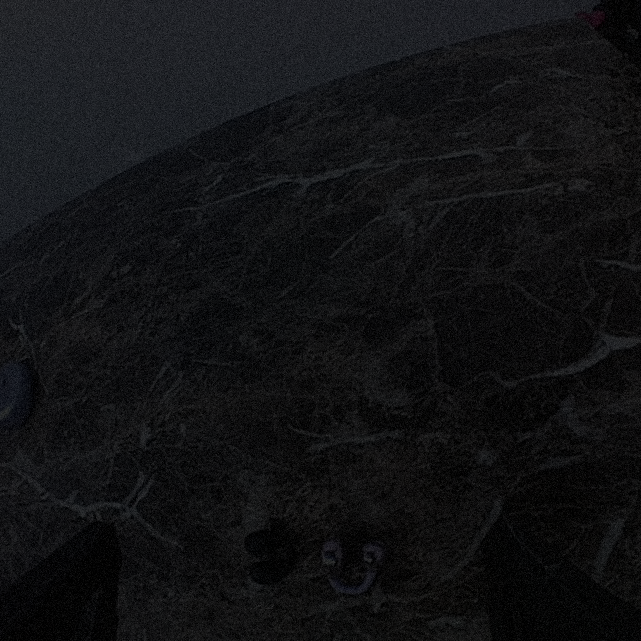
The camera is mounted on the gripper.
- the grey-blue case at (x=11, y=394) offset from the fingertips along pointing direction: 8 in
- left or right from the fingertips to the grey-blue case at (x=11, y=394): left
